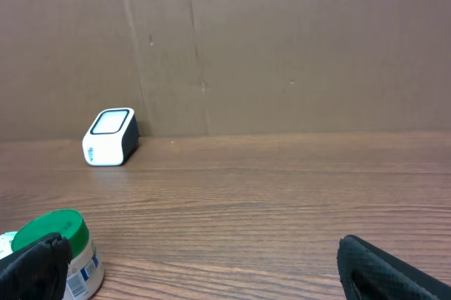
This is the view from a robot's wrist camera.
**State the lateral offset of the green round container near <63, 221> with respect to the gripper tips. (Unit: inches) Use signs: + is right.**
-5.9

**Compute the distance along the gripper's forward axis from the finger tips to the green round container near <63, 221>. (Unit: inches)**
5.8

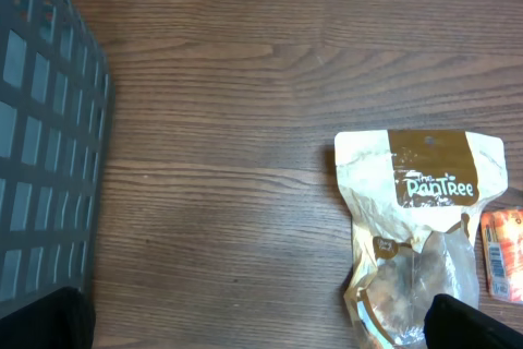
**State the lateral offset of the brown Pantree pouch near <421, 177> with respect to the gripper tips. (Unit: inches) Use signs: + is right.**
5.0

**Compute the distance along the gripper's forward axis from the finger tips to the brown Pantree pouch near <421, 177>. (Unit: inches)**
7.0

